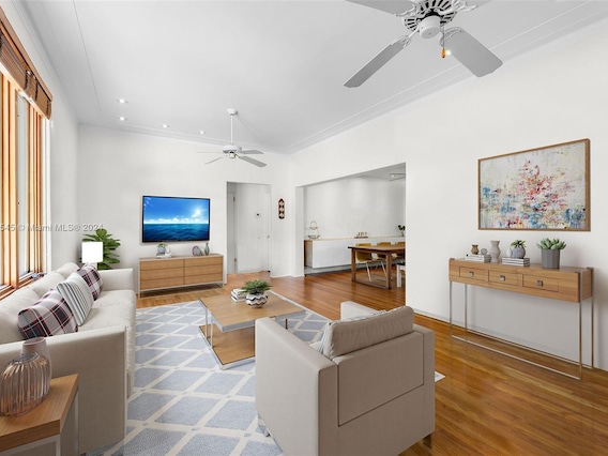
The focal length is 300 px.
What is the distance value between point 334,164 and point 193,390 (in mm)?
4450

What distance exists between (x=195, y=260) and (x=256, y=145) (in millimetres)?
2758

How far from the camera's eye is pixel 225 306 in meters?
3.24

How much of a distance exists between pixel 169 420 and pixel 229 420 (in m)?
0.40

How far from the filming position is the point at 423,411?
167cm

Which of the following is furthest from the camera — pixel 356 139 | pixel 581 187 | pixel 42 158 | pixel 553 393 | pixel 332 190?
pixel 332 190

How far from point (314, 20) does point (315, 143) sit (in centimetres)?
375

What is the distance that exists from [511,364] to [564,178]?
1.81 meters

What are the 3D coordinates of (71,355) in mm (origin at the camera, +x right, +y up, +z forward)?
(-1222, -671, 1582)

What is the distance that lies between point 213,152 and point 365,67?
4.27 metres

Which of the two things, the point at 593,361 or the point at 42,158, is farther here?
the point at 42,158

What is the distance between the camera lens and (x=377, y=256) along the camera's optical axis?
6590 mm

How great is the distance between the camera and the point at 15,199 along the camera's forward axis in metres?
2.53

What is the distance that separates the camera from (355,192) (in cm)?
853

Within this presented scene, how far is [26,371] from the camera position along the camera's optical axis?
1.23m

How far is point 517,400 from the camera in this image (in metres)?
2.16

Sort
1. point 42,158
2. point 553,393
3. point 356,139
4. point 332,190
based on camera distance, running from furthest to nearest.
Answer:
1. point 332,190
2. point 356,139
3. point 42,158
4. point 553,393

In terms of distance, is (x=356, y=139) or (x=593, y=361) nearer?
(x=593, y=361)

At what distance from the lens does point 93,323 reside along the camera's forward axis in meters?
2.50

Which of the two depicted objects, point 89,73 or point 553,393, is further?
point 89,73

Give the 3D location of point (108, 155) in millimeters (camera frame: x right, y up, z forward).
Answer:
(-3504, 1299, 5396)

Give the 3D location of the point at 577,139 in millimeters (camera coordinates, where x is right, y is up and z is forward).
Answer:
(2502, 809, 2686)

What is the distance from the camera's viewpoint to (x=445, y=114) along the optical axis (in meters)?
3.73
